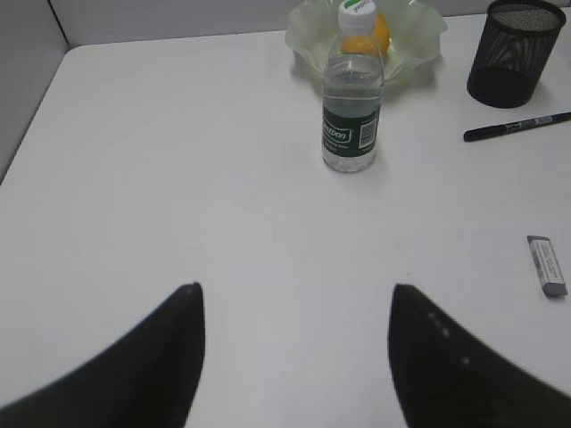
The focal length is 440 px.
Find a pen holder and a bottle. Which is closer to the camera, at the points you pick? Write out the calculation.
Pen holder: at (522, 28), depth ≈ 51.4 cm
Bottle: at (353, 75), depth ≈ 39.6 cm
Comparison: 39.6 < 51.4
Answer: bottle
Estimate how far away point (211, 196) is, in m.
0.460
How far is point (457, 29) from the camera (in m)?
0.661
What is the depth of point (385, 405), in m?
0.320
